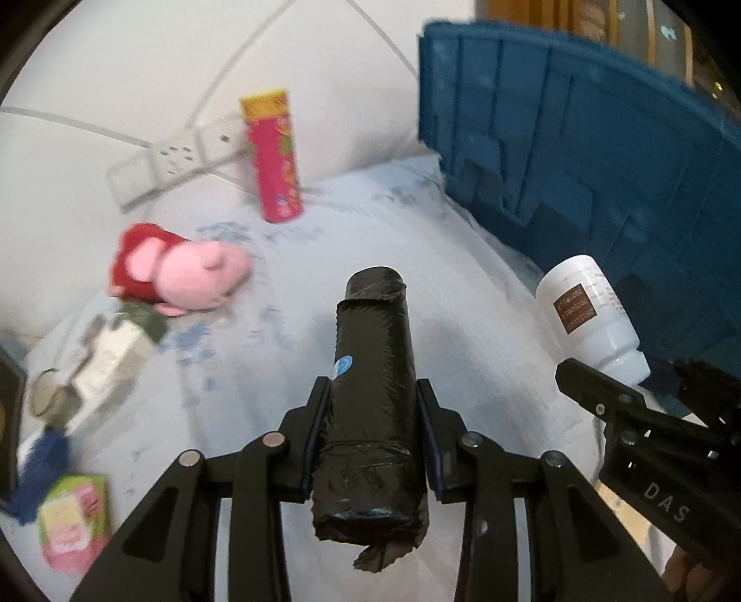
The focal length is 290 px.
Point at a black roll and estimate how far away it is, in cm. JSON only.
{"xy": [369, 469], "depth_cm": 7.8}
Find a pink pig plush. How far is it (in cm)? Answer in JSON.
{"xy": [178, 274], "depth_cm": 24.8}
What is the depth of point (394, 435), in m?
0.087
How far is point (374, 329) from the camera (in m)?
0.128
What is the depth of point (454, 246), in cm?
37.2
